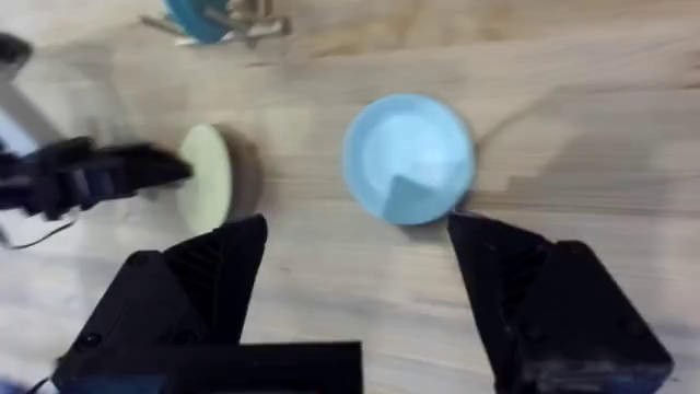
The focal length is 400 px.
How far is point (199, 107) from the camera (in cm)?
43.3
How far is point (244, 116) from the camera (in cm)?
41.3
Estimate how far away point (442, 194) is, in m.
0.339
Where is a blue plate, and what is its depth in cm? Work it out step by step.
Position in the image: (408, 157)
Edge pixels: (342, 159), (475, 159)
Size in the image = 475 - 342 = 133 px
True size ~ 11.7 cm
Distance from the camera = focal length * true size / size in the image = 400 * 11.7 / 133 = 35.2 cm
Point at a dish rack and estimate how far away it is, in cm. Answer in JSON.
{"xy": [233, 16], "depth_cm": 36.7}
